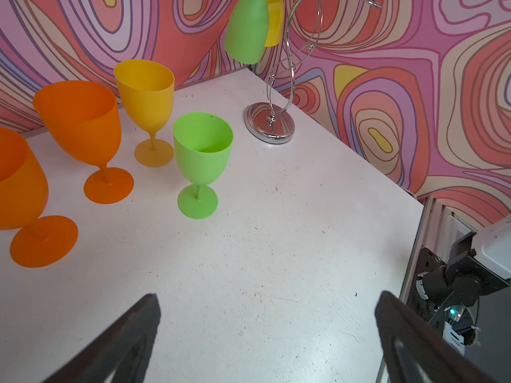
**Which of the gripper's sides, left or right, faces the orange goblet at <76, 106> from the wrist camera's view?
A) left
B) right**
A

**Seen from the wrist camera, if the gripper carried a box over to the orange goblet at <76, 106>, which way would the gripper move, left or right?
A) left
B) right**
A

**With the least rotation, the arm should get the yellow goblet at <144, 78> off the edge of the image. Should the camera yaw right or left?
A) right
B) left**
A

